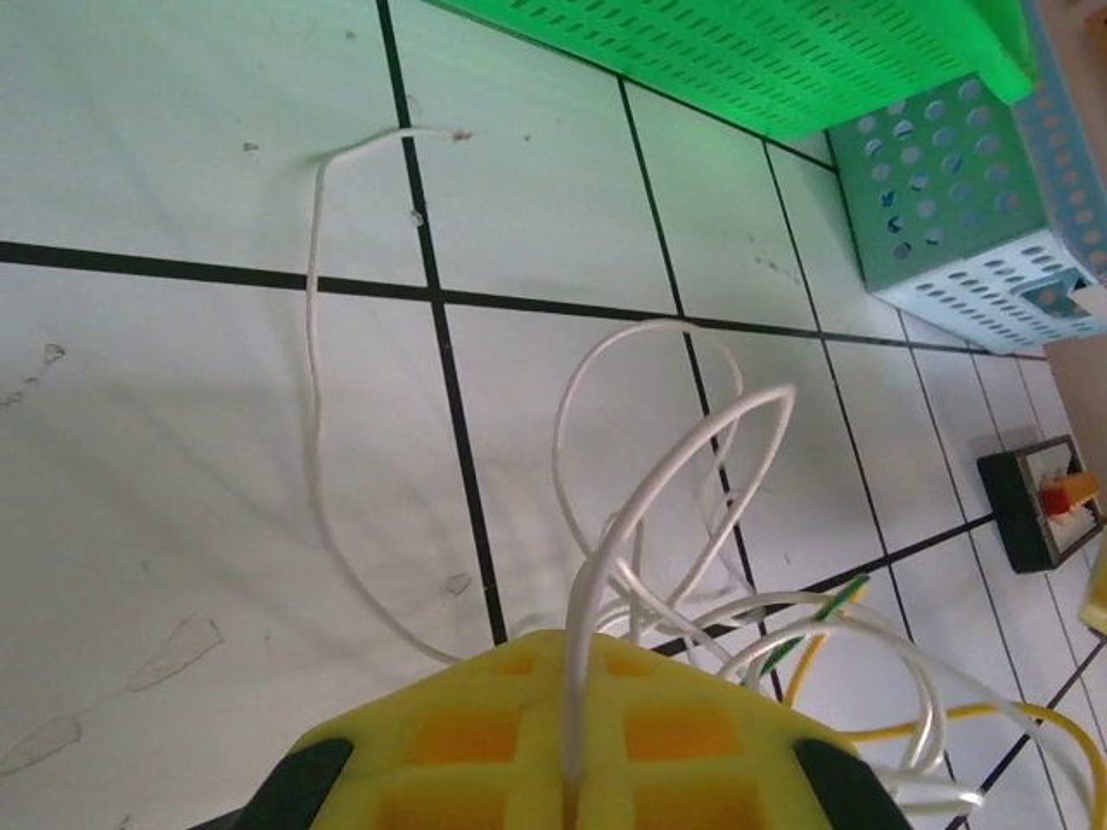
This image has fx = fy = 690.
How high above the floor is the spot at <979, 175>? 6.4 centimeters
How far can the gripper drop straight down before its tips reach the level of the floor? 5.7 centimeters
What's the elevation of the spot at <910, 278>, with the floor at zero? 2.2 centimeters
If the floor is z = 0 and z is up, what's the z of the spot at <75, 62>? 0.0 centimeters
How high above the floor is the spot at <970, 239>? 5.3 centimeters
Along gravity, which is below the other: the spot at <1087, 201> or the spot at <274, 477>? The spot at <274, 477>
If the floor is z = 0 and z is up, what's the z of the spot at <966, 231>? 5.2 centimeters
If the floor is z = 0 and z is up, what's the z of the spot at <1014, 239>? 6.9 centimeters
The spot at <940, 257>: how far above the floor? 3.9 centimeters
